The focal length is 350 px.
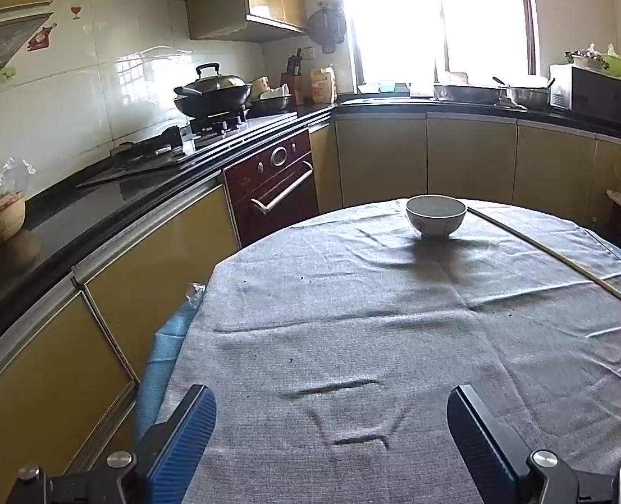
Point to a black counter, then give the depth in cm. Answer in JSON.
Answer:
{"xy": [48, 226], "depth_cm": 53.0}

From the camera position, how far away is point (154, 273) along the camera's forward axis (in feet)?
1.887

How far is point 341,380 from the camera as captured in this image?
353mm

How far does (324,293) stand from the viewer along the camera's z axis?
502 millimetres

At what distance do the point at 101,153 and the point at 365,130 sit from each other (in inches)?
44.39

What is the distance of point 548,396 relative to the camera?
10.91 inches

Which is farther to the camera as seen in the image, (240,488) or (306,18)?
(306,18)

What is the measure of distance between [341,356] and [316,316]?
0.270 ft

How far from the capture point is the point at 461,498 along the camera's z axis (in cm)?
21.0

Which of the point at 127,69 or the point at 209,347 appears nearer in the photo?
the point at 209,347

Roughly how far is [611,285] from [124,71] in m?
1.542

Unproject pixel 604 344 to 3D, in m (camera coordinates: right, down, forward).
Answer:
(0.383, 0.105, 0.315)

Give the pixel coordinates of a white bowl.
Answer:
(435, 216)

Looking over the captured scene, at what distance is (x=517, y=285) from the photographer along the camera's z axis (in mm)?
454

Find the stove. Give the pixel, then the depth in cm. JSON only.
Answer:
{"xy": [219, 126], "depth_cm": 98.3}

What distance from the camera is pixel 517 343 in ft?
1.157

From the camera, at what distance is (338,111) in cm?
154.1

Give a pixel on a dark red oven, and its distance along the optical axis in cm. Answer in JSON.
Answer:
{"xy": [273, 187], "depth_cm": 99.9}

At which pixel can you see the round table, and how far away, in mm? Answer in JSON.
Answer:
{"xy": [386, 500], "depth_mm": 224}

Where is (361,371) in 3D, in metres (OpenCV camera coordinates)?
(0.055, 0.131, 0.359)

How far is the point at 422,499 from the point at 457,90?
5.470 feet

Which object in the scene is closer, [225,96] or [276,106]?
[225,96]

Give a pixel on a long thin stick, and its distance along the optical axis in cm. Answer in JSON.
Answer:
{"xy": [597, 279], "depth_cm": 42.5}
